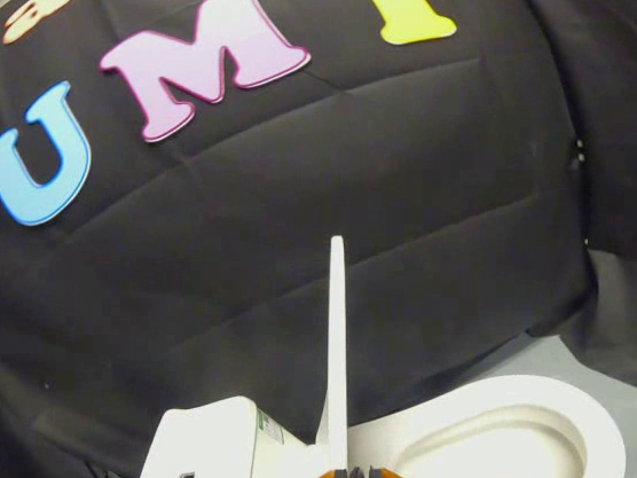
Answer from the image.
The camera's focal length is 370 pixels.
Length of the straight line joining the spot at (265, 421) and the black cloth wall located at (325, 192) (inches)? No need to be exact. 21 in.
Depth to the spot at (301, 336), please. Answer in inches. No need to be exact. 36 in.
